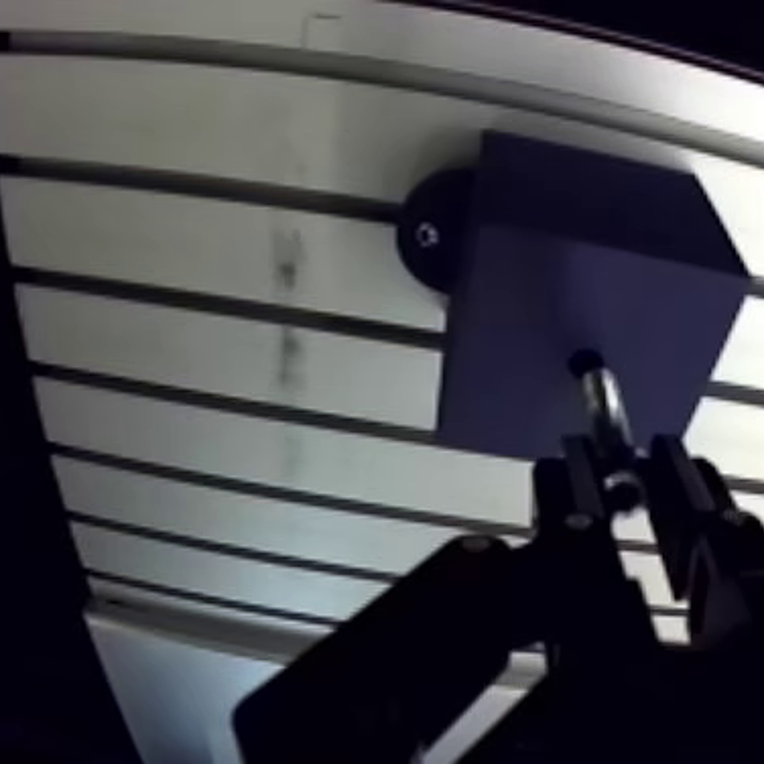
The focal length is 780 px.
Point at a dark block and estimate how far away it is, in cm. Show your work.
Pixel: (604, 271)
Edge pixels: (455, 285), (724, 340)
Size in the image = √((724 - 455)² + (340 - 285)²) = 275 px
True size ≈ 7.6 cm
Depth = focal length · true size / size in the image = 780 · 7.6 / 275 = 21.6 cm
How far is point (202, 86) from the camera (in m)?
0.23
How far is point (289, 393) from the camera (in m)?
0.32
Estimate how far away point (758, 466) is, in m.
0.34
